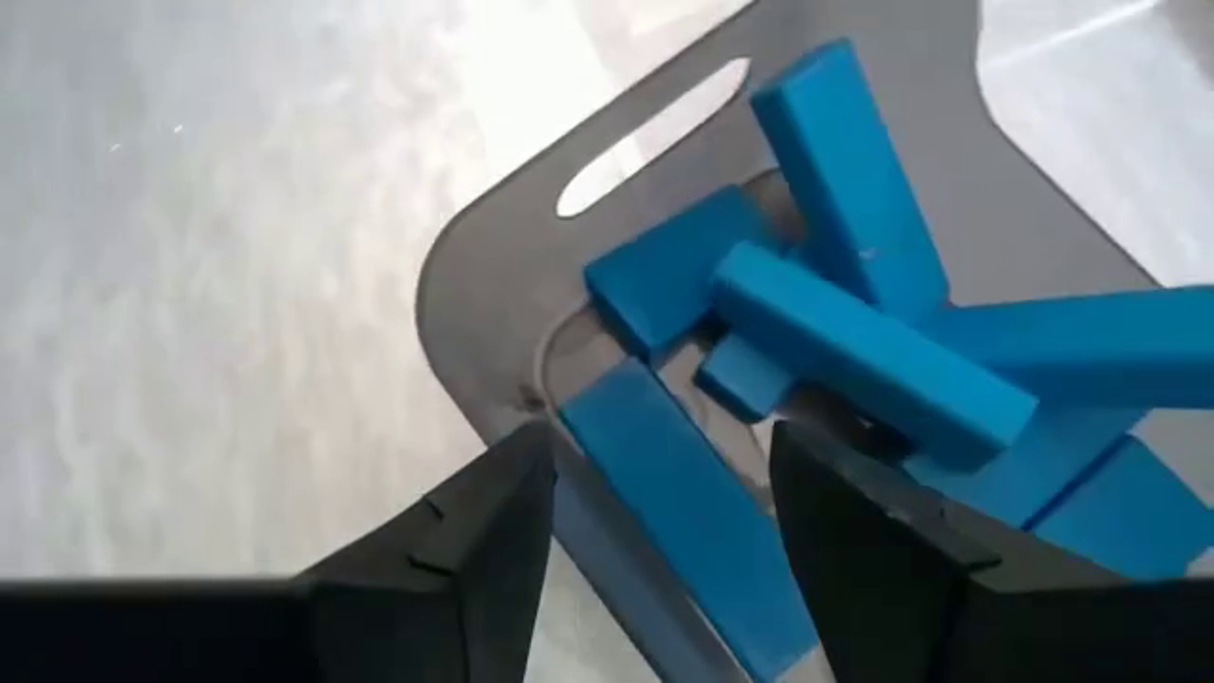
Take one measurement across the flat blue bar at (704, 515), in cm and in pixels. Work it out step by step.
Real size ≈ 2.8 cm
Edge pixels: (659, 549), (745, 487)
Size in pixels = √((745 - 659)² + (549 - 487)²) = 106 px
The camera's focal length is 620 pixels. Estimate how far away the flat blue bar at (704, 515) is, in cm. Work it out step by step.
Distance = focal length × real size / size in pixels = 620 × 2.8 / 106 = 16.4 cm
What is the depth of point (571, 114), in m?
0.224
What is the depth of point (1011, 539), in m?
0.064
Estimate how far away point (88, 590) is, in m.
0.035
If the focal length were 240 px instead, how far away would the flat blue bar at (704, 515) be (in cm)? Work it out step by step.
Distance = focal length × real size / size in pixels = 240 × 2.8 / 106 = 6.3 cm
